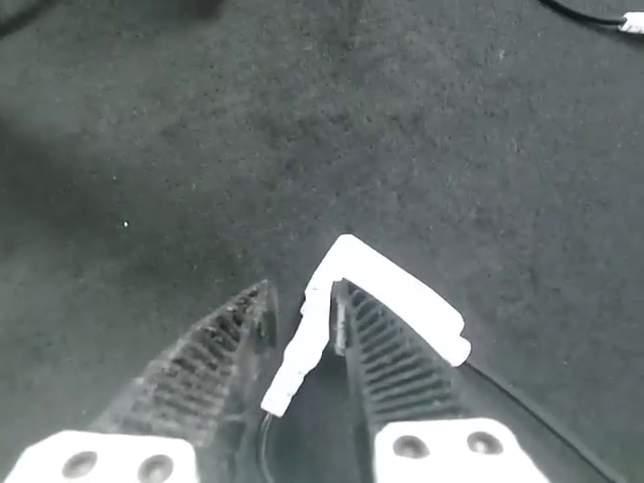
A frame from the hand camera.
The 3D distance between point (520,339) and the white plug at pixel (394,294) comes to 6.4cm.
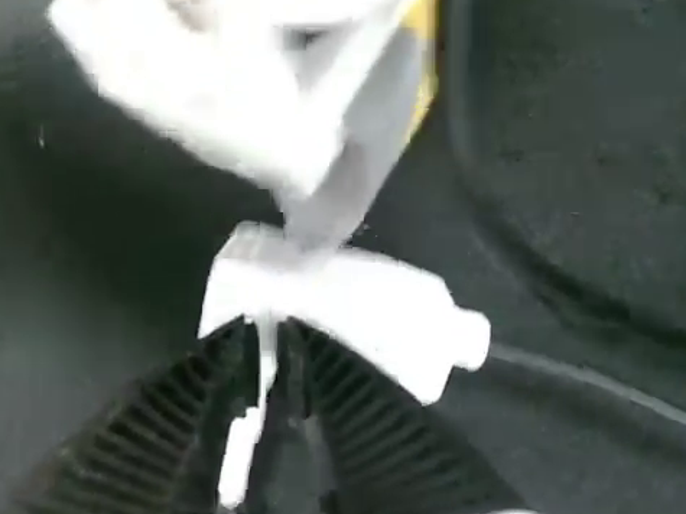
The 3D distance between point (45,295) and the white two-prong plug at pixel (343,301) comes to 7.2cm.
